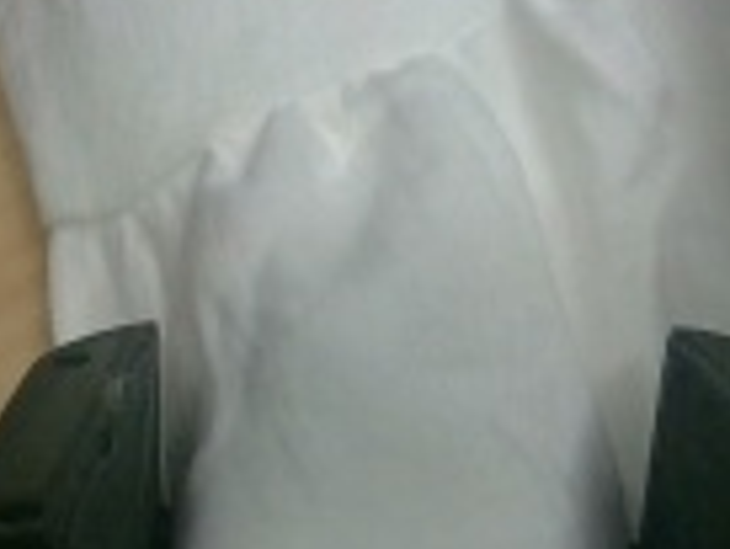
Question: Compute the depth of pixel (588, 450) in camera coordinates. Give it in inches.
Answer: It's about 4.0 inches away.

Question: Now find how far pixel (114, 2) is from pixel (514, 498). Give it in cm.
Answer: Around 7.6 centimetres, point to point.

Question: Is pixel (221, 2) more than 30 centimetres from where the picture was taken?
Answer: No.

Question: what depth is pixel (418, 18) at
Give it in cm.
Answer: The depth is 14.4 centimetres.

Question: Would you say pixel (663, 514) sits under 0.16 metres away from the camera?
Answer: Yes.

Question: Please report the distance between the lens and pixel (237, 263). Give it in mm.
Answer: Looks like 112 millimetres.

